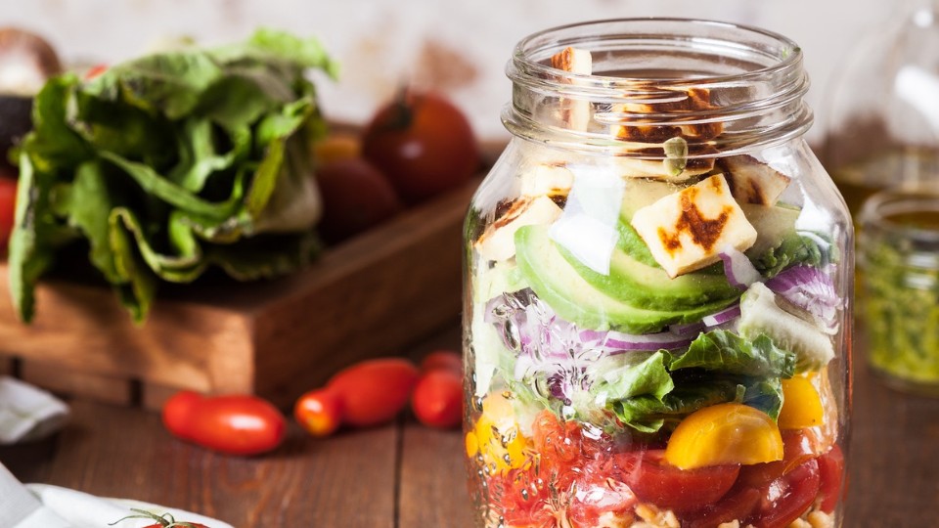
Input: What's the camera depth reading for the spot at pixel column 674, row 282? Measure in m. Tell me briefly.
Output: About 0.451 meters.
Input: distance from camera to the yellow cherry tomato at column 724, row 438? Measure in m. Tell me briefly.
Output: That's 0.456 meters.
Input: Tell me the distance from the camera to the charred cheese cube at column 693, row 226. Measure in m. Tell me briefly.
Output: That's 0.450 meters.
